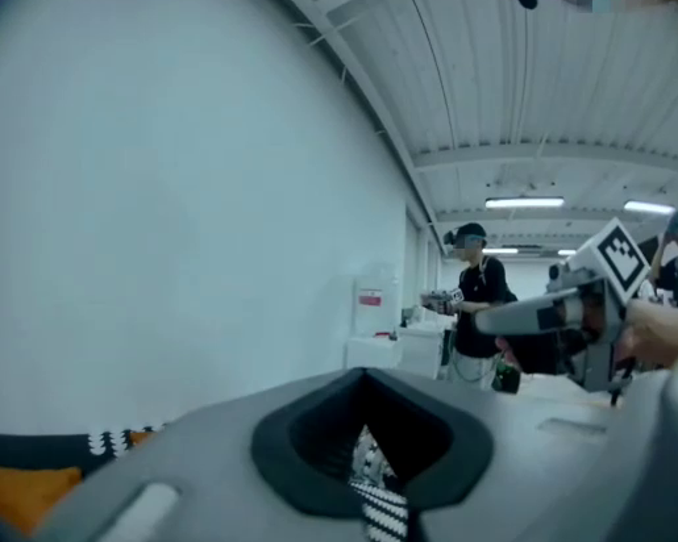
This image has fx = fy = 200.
sensor-to-surface at <531, 262> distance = 4.06 m
depth reading for the surface at <460, 167> = 2.36 m
d(the surface at <290, 109>, the surface at <364, 338>) = 1.43 m
